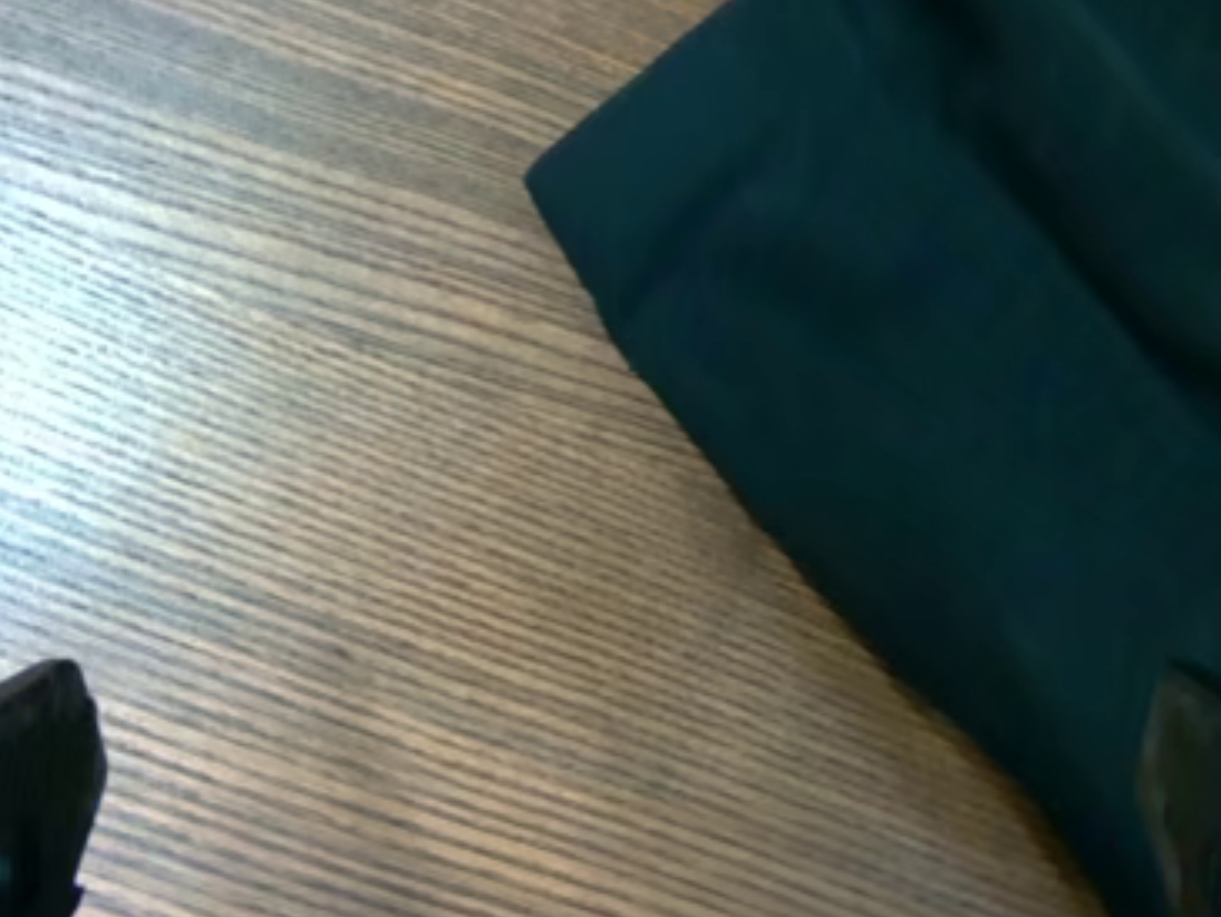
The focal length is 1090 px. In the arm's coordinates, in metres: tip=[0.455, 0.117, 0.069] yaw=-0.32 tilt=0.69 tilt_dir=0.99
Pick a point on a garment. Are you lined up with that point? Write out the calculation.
Garment: pixel (1132, 229)
Going straight down, the gripper lands at: (516, 647)
Error right in the image ≈ 0.115 m
Error up in the image ≈ 0.076 m
Image right, in the arm's axes = (cos(yaw), sin(yaw)) = (cos(-0.32), sin(-0.32)) = (0.949, -0.315)
Image up, in the arm's axes = (-sin(yaw), cos(yaw)) = (0.315, 0.949)
Move = error right × image right + error up × image up = 0.115 × (0.949, -0.315) + 0.076 × (0.315, 0.949) = (0.133, 0.036) m
Target = tip + move = (0.455, 0.117) + (0.133, 0.036) = (0.588, 0.153) m
Length of the move = √(0.133² + 0.036²) = 0.138 m
Lined up (within 0.02 m)? 0.138 ≥ 0.02, so no
